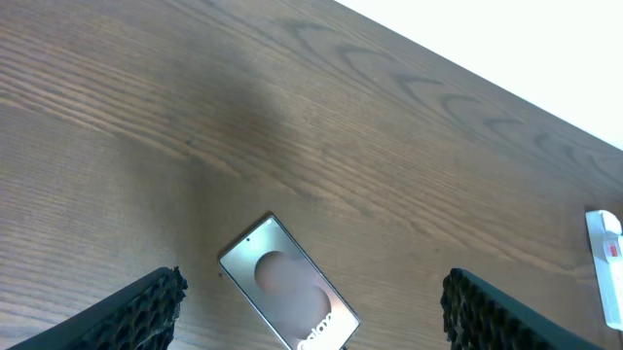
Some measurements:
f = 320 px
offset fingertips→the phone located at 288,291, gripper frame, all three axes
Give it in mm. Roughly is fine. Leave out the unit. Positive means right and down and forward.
-28, 195, 185

